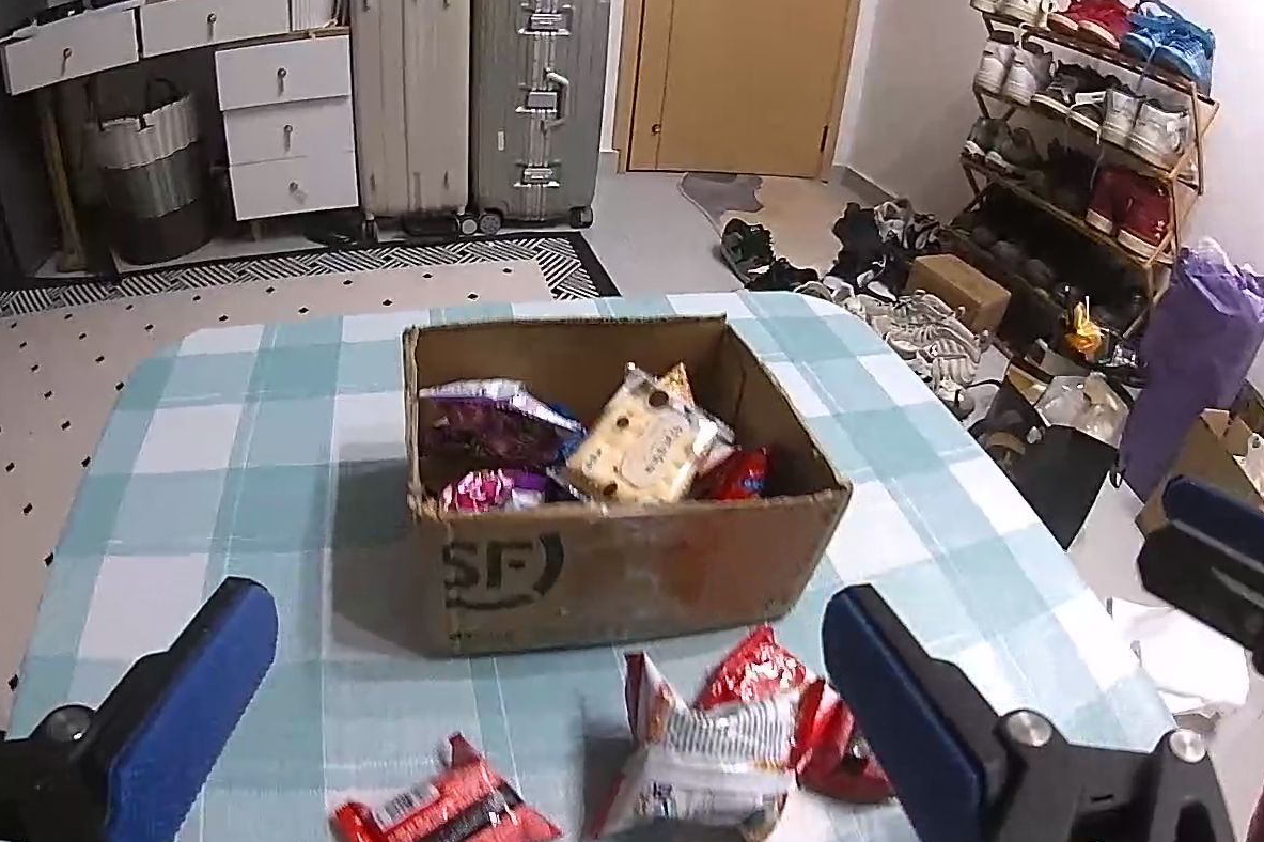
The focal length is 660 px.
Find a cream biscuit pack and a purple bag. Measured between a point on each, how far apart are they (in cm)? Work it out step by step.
Cream biscuit pack: pixel (642, 452), depth ≈ 39.4 cm
Purple bag: pixel (493, 409), depth ≈ 41.9 cm
Gap across the image ≈ 9.6 cm
Depth gap = 41.9 − 39.4 = 2.5 cm
Total distance = √(gap across the image² + depth gap²) = √(9.6² + 2.5²) = 9.9 cm
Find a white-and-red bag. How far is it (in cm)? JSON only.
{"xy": [696, 768], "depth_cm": 26.8}
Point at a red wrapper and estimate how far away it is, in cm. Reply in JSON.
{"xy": [445, 832], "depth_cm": 26.1}
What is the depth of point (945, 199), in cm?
225.6
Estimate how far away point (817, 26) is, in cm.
246.0
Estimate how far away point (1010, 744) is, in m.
0.060
